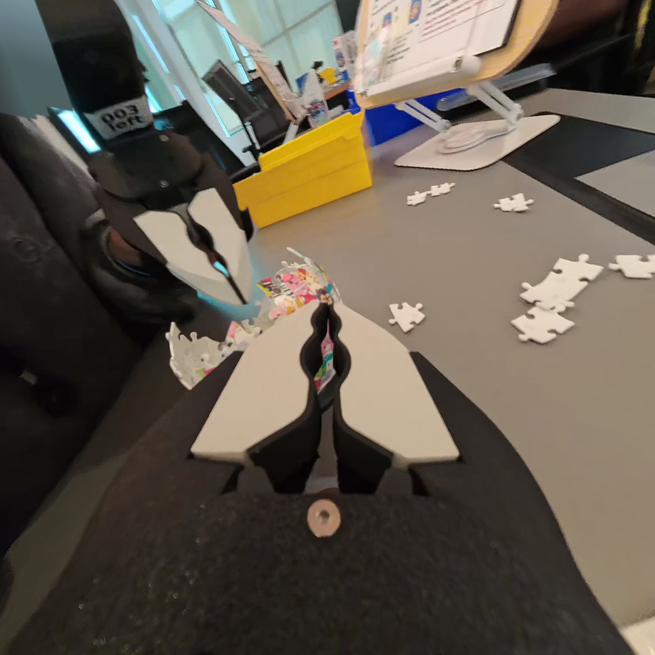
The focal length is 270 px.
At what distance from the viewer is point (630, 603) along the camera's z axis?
0.348 ft

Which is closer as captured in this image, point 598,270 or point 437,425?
point 437,425

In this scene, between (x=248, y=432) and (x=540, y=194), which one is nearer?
(x=248, y=432)

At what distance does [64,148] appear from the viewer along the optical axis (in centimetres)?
219.7

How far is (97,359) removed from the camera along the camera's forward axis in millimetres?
350

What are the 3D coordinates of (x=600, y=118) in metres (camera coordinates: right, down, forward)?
(0.369, -0.283, 0.372)

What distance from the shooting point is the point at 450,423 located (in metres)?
0.071

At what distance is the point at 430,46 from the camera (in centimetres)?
36.2

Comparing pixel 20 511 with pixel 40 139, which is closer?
pixel 20 511

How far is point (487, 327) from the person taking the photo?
8.54 inches

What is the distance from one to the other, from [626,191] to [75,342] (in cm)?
59.8

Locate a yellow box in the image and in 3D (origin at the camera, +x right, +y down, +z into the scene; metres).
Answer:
[305, 177], at (-0.043, -0.286, 0.524)

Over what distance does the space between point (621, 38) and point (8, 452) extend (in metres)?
1.611

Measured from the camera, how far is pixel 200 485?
2.25 inches

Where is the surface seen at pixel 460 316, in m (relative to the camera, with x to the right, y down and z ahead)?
(0.113, -0.009, 0.235)

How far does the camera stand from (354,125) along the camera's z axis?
0.618 meters

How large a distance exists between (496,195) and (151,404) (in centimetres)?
48.5

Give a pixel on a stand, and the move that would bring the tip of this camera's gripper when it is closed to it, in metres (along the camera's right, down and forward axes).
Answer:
(478, 142), offset (0.251, -0.297, 0.313)

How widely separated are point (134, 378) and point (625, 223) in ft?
1.841
